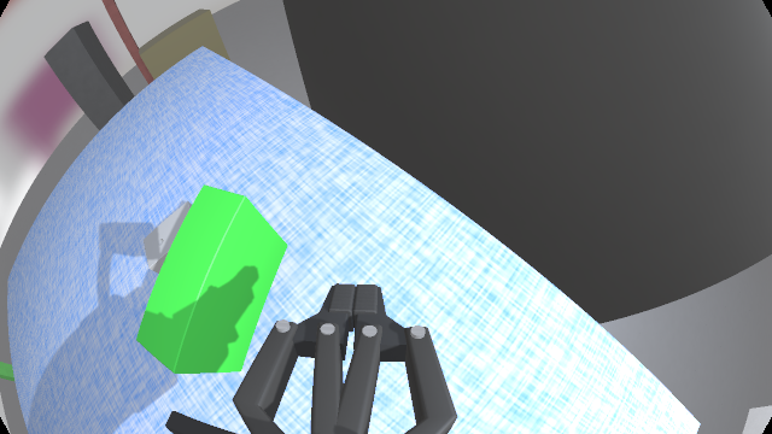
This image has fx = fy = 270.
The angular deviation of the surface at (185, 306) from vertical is 90°.
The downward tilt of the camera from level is 62°.
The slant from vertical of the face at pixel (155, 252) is 89°.
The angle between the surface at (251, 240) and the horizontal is 90°.
